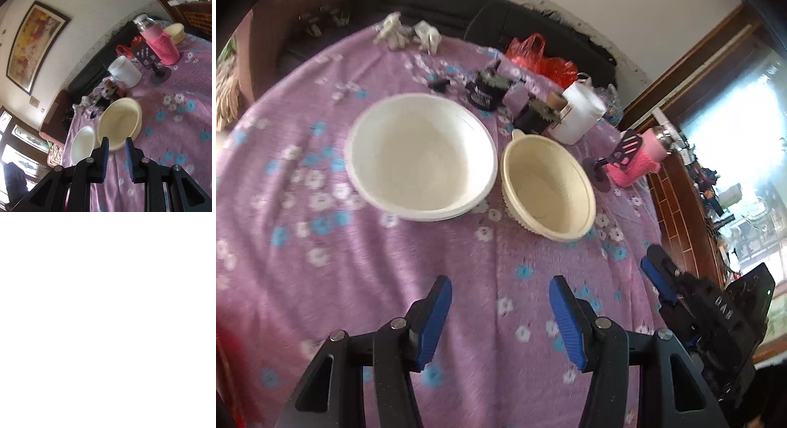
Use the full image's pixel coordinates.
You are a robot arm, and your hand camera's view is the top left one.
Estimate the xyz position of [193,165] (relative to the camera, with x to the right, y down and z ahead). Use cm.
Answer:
(14.7, 9.9, 10.7)

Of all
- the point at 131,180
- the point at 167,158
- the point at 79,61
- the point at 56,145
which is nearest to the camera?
the point at 167,158

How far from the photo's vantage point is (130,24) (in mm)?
1076

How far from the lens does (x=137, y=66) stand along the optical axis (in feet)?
1.469

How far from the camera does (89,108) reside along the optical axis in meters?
0.618

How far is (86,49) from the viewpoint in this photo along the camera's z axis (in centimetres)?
149.8

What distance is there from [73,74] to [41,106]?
1.331 metres

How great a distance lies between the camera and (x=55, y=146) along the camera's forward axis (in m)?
2.166

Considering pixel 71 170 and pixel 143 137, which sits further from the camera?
pixel 143 137

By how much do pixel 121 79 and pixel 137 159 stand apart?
32.8cm

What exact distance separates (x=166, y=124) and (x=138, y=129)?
6.4 centimetres

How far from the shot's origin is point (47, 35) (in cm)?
126.1

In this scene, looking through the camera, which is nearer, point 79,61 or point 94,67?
point 94,67

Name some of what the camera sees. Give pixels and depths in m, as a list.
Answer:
- black sofa (92, 75): 1.535 m
- cream bowl (119, 122): 0.327 m
- white bowl (82, 145): 0.380 m

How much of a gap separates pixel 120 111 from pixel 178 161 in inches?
8.61

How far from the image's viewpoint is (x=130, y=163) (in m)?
0.076

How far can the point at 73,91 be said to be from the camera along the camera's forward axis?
1.746 metres

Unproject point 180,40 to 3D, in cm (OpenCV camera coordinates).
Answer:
(28.9, -27.8, 28.1)
